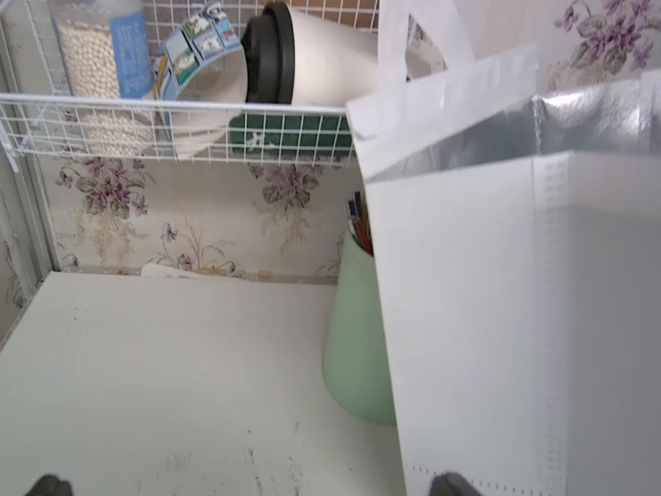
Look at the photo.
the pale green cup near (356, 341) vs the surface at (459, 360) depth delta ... 124 mm
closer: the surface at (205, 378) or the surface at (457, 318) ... The surface at (457, 318)
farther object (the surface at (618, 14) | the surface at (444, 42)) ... The surface at (618, 14)
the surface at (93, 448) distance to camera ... 321 mm
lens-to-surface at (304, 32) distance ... 279 mm
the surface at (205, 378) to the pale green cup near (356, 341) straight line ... 156 mm
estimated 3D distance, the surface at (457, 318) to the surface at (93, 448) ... 304 mm
